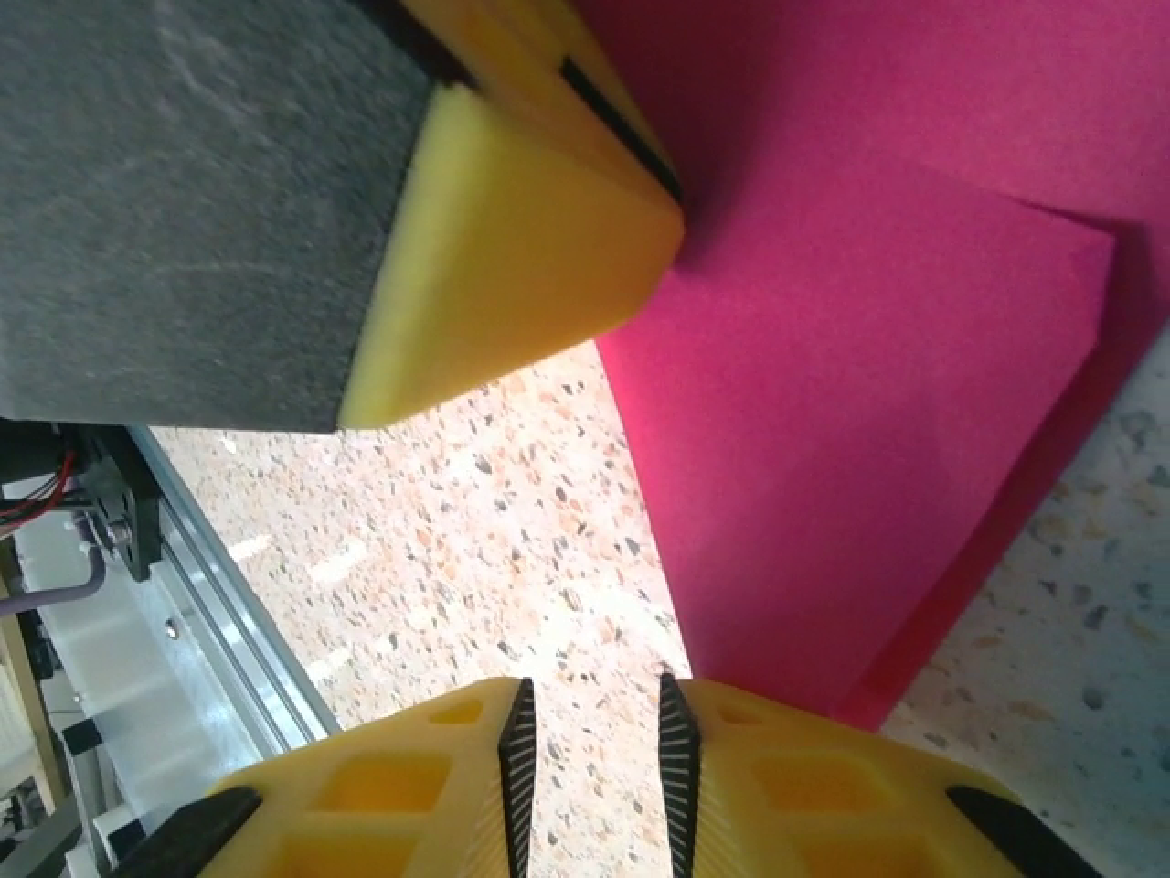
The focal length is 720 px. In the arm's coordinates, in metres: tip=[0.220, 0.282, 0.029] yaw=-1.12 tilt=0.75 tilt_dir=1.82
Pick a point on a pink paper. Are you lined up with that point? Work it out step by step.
Pink paper: pixel (867, 330)
Where the gripper would land if lowered straight down: (690, 643)
Gap right in the image ≈ 0.022 m
Gap up in the image ≈ 0.049 m
Image right, in the arm's axes = (cos(yaw), sin(yaw)) = (cos(-1.12), sin(-1.12)) = (0.436, -0.900)
Image up, in the arm's axes = (-sin(yaw), cos(yaw)) = (0.900, 0.436)
Move = gap right × image right + gap up × image up = 0.022 × (0.436, -0.900) + 0.049 × (0.900, 0.436) = (0.054, 0.002) m
Goal = tip + move = (0.220, 0.282) + (0.054, 0.002) = (0.274, 0.284) m
Length of the move = √(0.054² + 0.002²) = 0.054 m
Lined up (within 0.02 m)? 0.054 ≥ 0.02, so no
